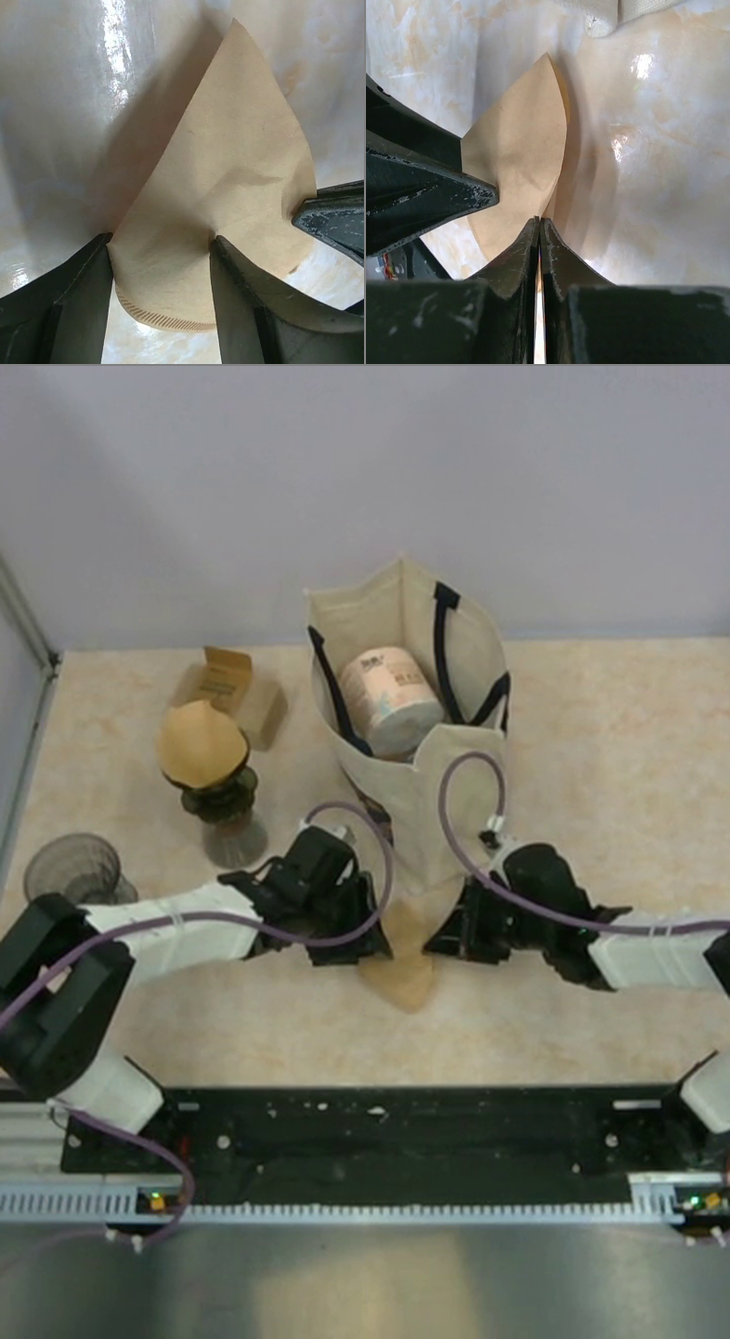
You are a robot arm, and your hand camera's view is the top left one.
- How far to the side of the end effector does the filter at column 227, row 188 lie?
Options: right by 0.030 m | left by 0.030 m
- right by 0.030 m
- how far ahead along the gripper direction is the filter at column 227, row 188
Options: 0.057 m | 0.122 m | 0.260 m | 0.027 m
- 0.027 m
